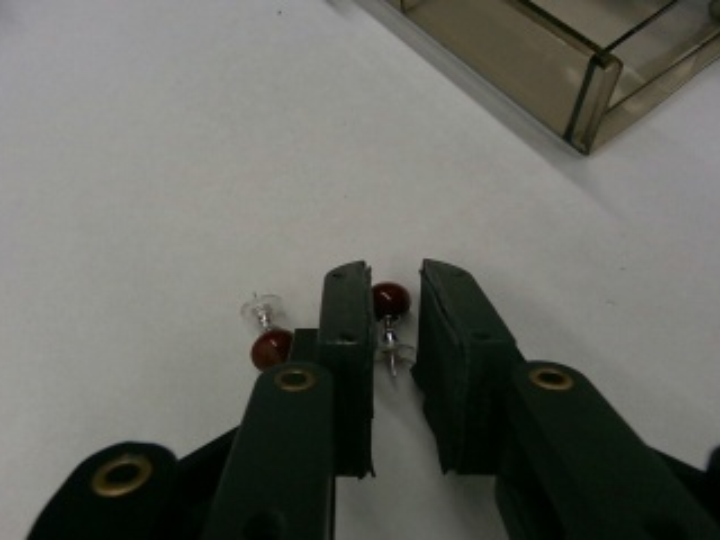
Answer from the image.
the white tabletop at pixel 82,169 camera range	151 mm
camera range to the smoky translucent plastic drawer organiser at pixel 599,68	105 mm
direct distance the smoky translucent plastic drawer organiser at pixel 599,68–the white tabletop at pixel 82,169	147 mm
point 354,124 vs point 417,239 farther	Point 354,124
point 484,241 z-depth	122 mm
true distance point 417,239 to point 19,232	117 mm
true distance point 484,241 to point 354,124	54 mm
